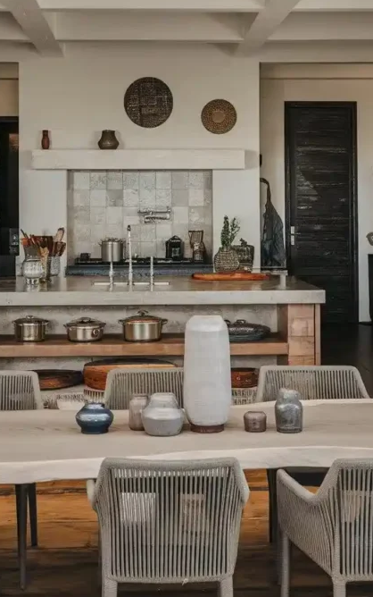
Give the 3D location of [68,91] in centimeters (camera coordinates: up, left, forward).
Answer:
(207, 119, 880)

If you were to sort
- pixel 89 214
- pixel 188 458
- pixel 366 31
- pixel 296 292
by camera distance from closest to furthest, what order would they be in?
pixel 188 458 < pixel 296 292 < pixel 366 31 < pixel 89 214

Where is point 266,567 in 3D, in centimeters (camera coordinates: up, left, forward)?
(-111, -33, 377)

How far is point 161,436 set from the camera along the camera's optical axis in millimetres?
3024

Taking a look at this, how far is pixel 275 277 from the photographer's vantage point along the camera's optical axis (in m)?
6.54

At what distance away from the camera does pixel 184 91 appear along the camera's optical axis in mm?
8896

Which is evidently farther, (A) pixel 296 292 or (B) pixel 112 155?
(B) pixel 112 155

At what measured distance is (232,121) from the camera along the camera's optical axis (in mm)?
8928

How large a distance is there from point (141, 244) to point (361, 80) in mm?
3691

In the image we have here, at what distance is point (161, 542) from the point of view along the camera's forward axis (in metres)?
2.65

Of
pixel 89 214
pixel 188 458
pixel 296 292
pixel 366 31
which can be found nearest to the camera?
pixel 188 458

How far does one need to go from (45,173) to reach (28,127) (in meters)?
0.49

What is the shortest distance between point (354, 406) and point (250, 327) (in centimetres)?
197

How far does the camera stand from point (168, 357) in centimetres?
562

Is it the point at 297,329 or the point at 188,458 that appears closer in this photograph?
the point at 188,458

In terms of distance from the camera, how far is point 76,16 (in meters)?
7.71

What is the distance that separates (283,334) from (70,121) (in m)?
4.20

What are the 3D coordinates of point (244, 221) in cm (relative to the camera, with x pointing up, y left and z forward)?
(79, -59, 909)

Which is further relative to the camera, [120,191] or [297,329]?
[120,191]

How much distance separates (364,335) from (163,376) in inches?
254

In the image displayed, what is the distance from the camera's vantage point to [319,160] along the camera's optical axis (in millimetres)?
10802

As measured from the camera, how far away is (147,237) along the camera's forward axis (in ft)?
30.4

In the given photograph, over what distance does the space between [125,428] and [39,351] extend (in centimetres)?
219
